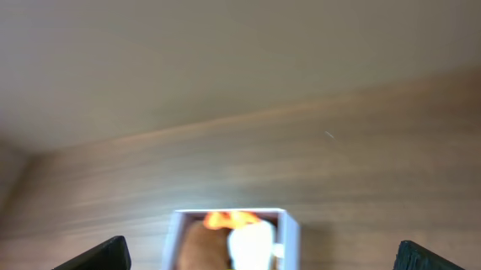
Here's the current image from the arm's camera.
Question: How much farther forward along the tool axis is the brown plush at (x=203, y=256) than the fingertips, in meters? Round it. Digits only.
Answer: 0.24

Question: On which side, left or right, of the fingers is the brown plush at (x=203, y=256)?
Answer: left

